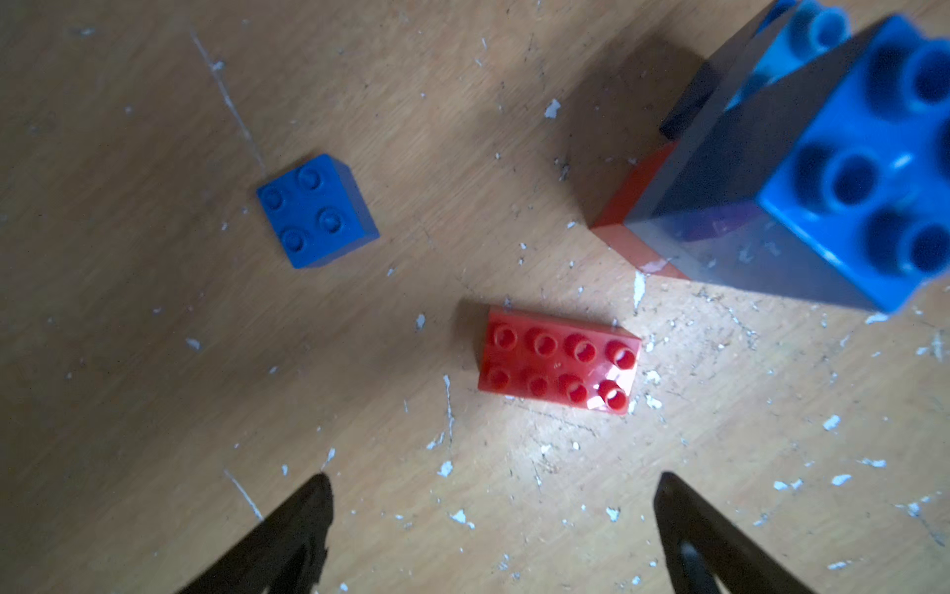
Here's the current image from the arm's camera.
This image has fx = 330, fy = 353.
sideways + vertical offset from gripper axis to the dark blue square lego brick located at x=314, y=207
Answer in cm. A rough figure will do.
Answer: Left 6 centimetres, up 6 centimetres
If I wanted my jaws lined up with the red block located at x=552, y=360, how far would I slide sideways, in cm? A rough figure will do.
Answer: Right 3 centimetres
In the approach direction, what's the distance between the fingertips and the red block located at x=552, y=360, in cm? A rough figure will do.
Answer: Approximately 5 centimetres
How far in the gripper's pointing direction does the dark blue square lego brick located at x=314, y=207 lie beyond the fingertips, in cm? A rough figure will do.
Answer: Approximately 7 centimetres
